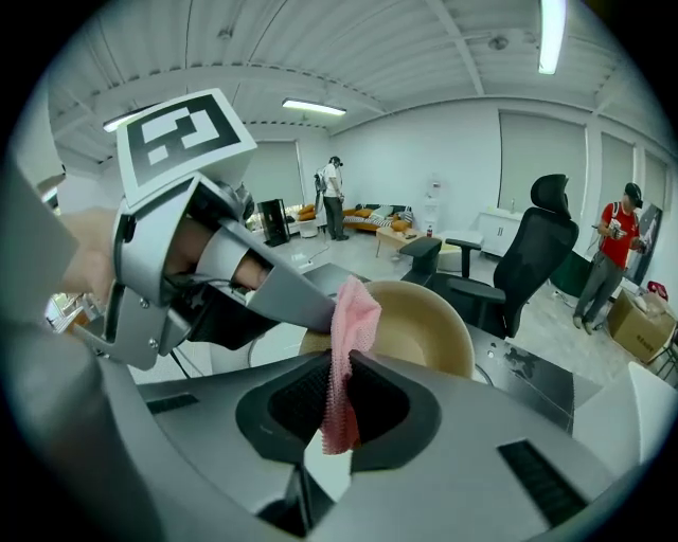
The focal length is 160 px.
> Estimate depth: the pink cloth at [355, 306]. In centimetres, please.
Approximately 12 cm
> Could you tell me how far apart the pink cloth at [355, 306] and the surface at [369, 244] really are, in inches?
Approximately 123 in
